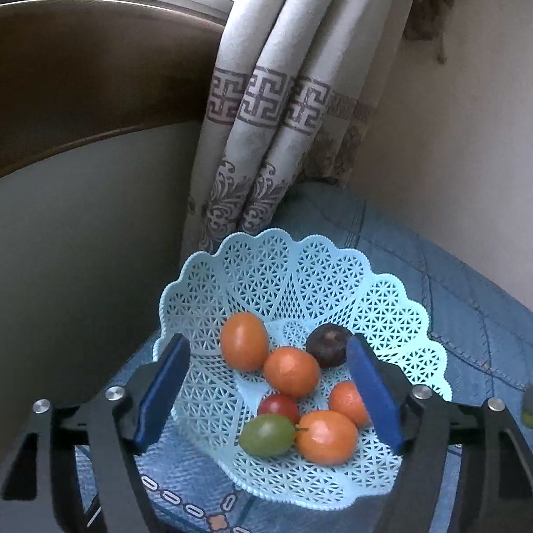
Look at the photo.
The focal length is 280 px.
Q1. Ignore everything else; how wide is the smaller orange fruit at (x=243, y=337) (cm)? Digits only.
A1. 3.3

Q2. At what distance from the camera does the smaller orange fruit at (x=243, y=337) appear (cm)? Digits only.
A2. 18.0

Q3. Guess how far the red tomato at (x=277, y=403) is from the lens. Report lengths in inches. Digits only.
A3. 6.3

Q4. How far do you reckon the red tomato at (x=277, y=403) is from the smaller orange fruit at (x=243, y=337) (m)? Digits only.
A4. 0.050

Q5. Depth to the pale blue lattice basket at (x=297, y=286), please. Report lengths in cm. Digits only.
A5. 25.1

